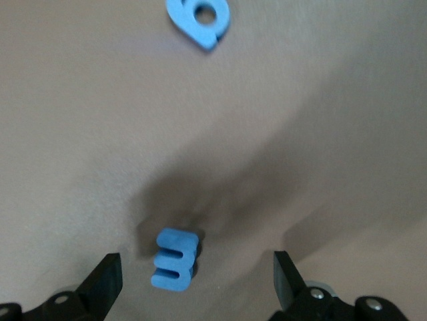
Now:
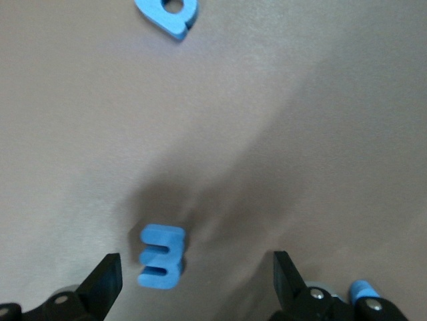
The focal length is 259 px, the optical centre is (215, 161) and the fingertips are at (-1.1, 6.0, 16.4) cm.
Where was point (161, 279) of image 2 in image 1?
[174, 282]
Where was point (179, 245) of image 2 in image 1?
[192, 250]
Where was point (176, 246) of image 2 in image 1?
[189, 251]
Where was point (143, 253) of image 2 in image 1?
[156, 255]
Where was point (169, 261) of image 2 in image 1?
[182, 265]
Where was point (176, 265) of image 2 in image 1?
[189, 269]
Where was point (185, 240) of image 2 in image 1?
[199, 246]
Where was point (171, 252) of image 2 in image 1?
[185, 257]
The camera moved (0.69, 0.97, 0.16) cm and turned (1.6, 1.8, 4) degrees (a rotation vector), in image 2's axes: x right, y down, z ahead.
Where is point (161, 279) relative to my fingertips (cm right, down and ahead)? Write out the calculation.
Same point in image 1: (174, 282)
Lens distortion: small
With the camera's turn undone = (174, 282) rotated by (-1.6, -1.8, -4) degrees = (174, 294)
Parallax in y = 294 - 279 = 15 px
Pixels from centre = 294 - 161 = 133 px
Depth = (focal length × move down - pixels from centre × move ahead) / parallax = (259 × 0.97 - 133 × 0.16) / 15 = (251.23 - 21.28) / 15 = 229.95 / 15 = 15.3 cm
Right of the camera = (x - centre x) × depth / focal length = (161 - 215) × 15.3 / 259 = -3.2 cm
Down from the camera = (y - centre y) × depth / focal length = (279 - 161) × 15.3 / 259 = 7.0 cm
Offset = (right, down, depth) - fingertips = (-3.2, 7.0, 15.3) - (-1.1, 6.0, 16.4) = (-2.1, 1.0, -1.1) cm
Between the fingers? maybe
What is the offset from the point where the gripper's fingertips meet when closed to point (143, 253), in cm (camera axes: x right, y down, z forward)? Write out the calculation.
Same point in image 1: (156, 255)
Lens distortion: small
With the camera's turn undone = (156, 255) rotated by (-1.6, -1.8, -4) degrees = (154, 268)
Parallax in y = 268 - 253 = 15 px
Pixels from centre = 268 - 161 = 107 px
Depth = (focal length × move down - pixels from centre × move ahead) / parallax = (259 × 0.97 - 107 × 0.16) / 15 = (251.23 - 17.12) / 15 = 234.11 / 15 = 15.6 cm
Right of the camera = (x - centre x) × depth / focal length = (143 - 215) × 15.6 / 259 = -4.3 cm
Down from the camera = (y - centre y) × depth / focal length = (253 - 161) × 15.6 / 259 = 5.5 cm
Offset = (right, down, depth) - fingertips = (-4.3, 5.5, 15.6) - (-1.1, 6.0, 16.4) = (-3.2, -0.5, -0.8) cm
Between the fingers? maybe
